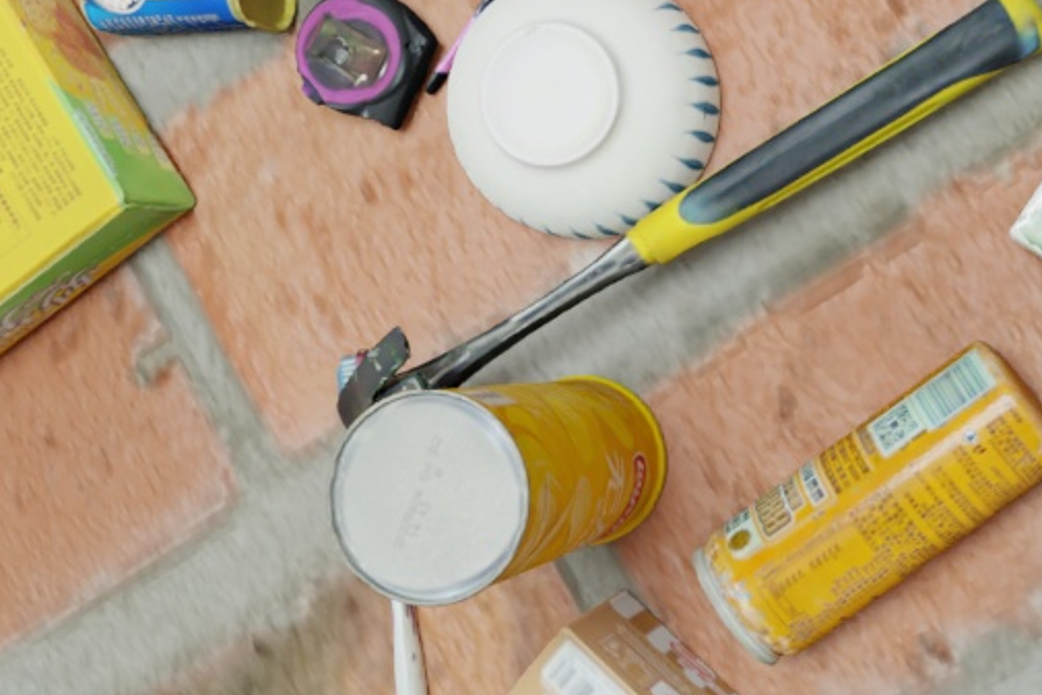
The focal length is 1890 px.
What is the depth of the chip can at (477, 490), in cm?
70.4
